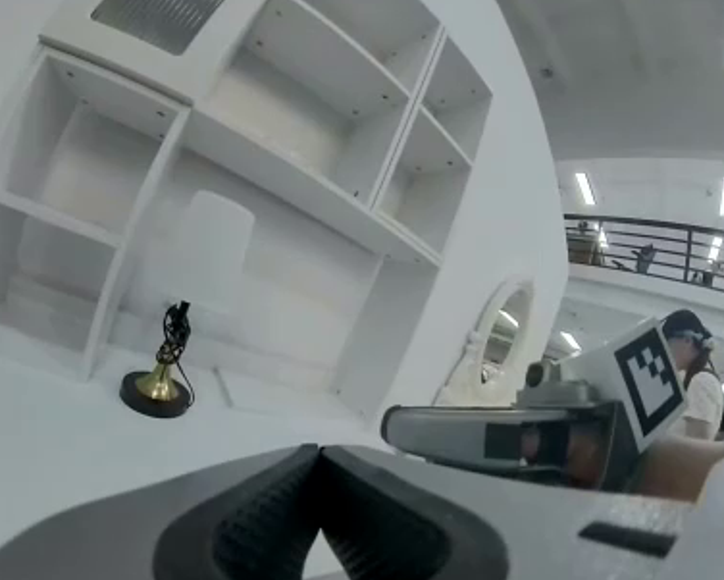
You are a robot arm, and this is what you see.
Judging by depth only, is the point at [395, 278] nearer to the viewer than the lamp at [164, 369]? no
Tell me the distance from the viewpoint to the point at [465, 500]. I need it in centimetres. 6.5 cm
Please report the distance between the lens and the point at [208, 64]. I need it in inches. 14.8 in
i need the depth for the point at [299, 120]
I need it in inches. 29.0 in
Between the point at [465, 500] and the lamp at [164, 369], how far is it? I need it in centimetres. 52.6 cm
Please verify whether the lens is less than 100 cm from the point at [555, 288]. no
